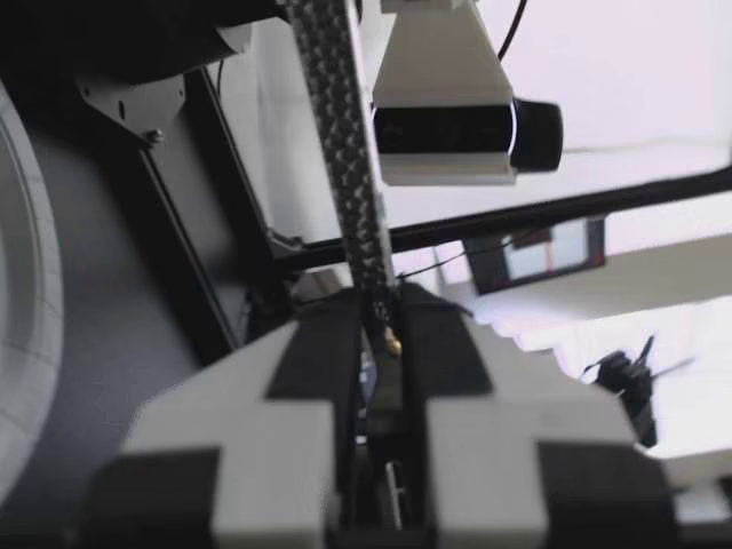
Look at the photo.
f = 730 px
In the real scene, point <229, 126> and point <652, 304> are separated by 213.7 cm, point to point.
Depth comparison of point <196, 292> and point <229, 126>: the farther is point <229, 126>.
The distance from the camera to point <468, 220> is 69.7 cm.
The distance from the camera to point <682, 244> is 239.2 cm.
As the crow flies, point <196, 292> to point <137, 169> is 10.5 cm.
